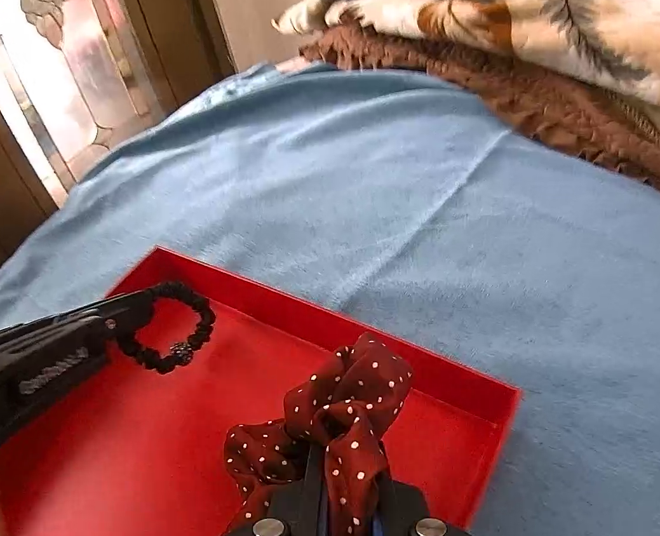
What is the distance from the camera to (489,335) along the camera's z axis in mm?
202

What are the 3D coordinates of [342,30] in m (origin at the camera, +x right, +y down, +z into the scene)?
(0.016, -0.380, 0.532)

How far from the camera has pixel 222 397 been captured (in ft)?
0.629

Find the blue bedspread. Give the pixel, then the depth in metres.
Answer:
(476, 215), 0.280 metres

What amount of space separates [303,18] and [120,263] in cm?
54.3

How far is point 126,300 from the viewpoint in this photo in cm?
17.4

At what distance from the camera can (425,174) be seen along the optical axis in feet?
1.077

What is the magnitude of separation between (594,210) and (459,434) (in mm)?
238

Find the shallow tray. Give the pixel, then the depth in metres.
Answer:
(105,482), 0.160 metres

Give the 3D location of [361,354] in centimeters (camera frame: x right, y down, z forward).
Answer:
(1.0, 2.9, 12.6)

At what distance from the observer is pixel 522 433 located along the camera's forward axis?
0.521 feet

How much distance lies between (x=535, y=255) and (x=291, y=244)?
17.1cm

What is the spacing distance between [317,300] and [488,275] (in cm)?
10.9

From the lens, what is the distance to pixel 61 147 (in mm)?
701

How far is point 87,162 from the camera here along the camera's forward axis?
0.770 metres

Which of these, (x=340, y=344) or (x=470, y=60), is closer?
(x=340, y=344)

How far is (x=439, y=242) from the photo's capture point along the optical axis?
10.29 inches

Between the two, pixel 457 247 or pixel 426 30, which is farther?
pixel 426 30

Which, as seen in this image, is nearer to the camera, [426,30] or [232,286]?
[232,286]

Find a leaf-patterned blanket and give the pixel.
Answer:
(634, 13)
